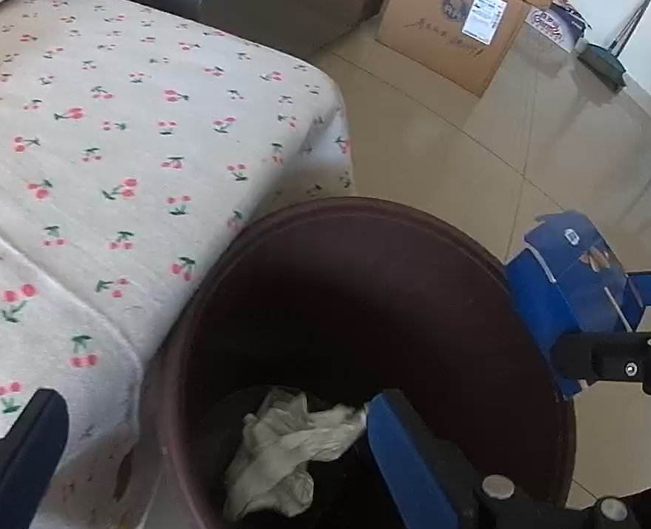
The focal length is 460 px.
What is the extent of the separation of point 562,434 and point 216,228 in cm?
24.9

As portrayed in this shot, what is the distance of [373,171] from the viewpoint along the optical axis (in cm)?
76.7

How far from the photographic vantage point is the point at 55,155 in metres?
0.201

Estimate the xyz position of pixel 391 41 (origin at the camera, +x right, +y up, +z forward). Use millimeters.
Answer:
(197, 574, 1088)

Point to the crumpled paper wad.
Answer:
[282,456]

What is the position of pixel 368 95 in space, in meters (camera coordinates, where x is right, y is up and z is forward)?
(0.103, 0.350, 0.913)

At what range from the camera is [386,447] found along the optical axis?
0.100 m

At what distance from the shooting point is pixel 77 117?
22.3cm

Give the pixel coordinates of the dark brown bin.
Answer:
[207,330]

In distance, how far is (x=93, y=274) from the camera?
0.168m

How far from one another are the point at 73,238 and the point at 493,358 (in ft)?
0.965

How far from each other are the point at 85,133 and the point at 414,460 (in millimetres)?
226

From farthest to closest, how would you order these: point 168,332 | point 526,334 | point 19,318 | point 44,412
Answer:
point 526,334
point 168,332
point 19,318
point 44,412

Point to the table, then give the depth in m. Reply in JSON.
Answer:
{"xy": [59, 122], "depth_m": 0.217}

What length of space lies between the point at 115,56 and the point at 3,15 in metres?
0.148

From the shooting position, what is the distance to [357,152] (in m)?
0.783

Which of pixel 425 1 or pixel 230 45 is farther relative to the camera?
pixel 425 1

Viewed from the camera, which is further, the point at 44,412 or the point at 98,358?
the point at 98,358

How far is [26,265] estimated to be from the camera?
15.9 cm

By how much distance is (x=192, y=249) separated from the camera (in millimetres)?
193
